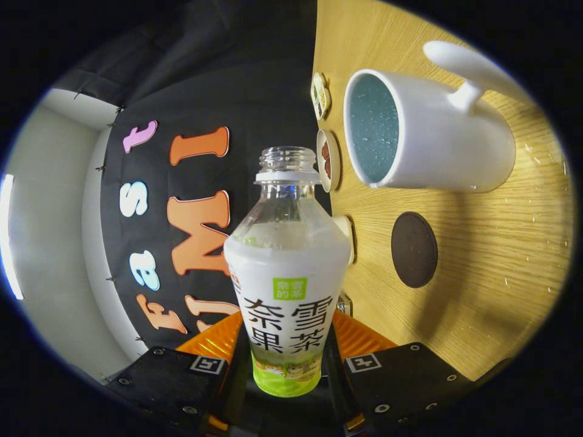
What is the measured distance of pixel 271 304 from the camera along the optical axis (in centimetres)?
7.7

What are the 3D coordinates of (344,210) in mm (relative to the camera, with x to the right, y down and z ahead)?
(130, -24, 482)

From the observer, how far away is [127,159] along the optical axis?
0.779m

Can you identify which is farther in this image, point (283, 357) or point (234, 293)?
point (234, 293)

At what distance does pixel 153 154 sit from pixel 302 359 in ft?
3.435

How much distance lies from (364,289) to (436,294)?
0.718 ft

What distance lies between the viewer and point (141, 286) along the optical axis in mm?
776

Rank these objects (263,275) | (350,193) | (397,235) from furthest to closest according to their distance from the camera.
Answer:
(350,193), (397,235), (263,275)

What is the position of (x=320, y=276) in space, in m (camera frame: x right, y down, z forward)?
(0.012, 0.026, 0.075)

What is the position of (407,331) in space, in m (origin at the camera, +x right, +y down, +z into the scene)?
(0.145, 0.156, 0.174)

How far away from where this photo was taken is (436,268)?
0.148 meters

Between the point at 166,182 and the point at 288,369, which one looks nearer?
the point at 288,369

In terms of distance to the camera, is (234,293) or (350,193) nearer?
(350,193)

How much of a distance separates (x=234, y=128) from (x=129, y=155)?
0.673m

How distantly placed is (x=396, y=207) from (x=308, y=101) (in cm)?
72.6

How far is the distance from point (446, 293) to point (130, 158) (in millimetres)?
1295

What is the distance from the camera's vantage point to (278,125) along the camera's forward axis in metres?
0.699

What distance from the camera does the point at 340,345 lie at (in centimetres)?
8.4

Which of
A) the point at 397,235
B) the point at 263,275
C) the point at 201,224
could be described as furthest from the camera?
the point at 201,224

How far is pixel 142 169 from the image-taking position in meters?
0.758

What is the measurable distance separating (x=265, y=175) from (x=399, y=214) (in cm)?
20.4

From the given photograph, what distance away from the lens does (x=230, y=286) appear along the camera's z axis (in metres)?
0.705

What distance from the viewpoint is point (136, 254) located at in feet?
2.522
